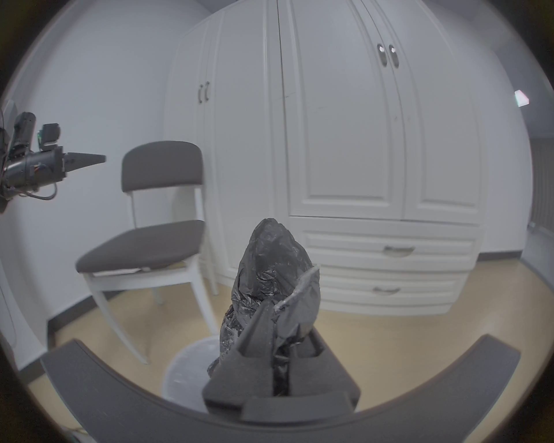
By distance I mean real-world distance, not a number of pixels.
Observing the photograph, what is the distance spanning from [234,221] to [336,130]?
0.541 m

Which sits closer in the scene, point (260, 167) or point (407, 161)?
point (407, 161)

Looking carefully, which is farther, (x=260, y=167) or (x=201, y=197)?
(x=201, y=197)

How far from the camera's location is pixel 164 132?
70.5cm

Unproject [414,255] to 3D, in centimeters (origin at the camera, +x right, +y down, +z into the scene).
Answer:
(47.8, 11.8, 40.1)

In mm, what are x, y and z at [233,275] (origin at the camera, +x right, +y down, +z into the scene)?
(-233, 284, 752)

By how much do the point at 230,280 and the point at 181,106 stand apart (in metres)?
1.024

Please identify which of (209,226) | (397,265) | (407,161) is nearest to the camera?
(407,161)

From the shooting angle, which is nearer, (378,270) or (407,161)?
(407,161)

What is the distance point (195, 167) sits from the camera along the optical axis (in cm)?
57.8

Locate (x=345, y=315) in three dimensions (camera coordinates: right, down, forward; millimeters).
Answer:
(305, 421, 568)

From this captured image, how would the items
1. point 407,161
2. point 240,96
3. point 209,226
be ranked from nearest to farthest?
point 407,161 → point 240,96 → point 209,226

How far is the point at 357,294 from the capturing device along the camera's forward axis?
20.86 inches

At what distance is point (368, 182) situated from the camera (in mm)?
429

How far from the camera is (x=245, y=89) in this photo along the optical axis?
0.479 meters

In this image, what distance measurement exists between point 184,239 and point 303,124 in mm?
516

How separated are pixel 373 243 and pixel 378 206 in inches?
4.87

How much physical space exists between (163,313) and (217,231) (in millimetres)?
519

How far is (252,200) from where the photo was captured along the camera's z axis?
1.949 ft

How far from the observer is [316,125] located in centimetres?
43.7

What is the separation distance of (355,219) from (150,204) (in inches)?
48.88

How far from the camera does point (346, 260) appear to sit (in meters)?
0.503

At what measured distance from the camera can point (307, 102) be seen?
1.390 feet
